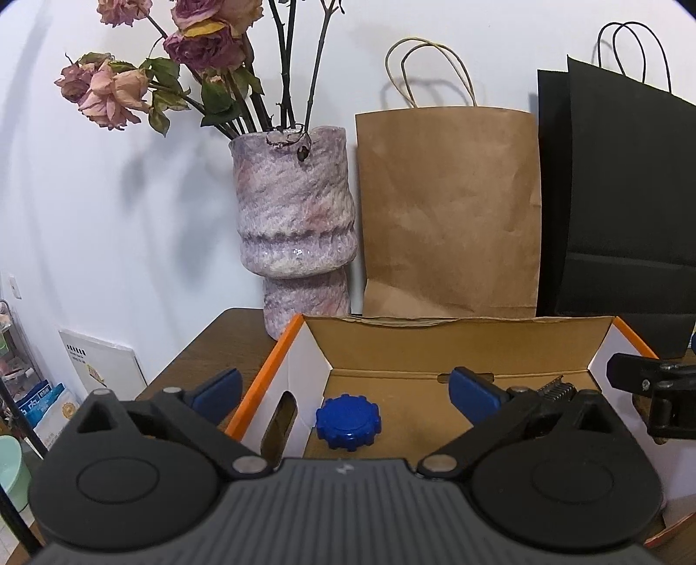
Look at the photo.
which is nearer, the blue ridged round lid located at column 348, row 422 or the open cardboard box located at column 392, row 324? The blue ridged round lid.
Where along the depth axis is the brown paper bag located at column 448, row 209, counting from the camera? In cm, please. ~31.9 cm.
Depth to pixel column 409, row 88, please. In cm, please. ~32.2 cm.
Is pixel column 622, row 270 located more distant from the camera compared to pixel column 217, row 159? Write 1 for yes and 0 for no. 0
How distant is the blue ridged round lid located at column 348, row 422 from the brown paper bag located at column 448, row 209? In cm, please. ~22.9 cm.
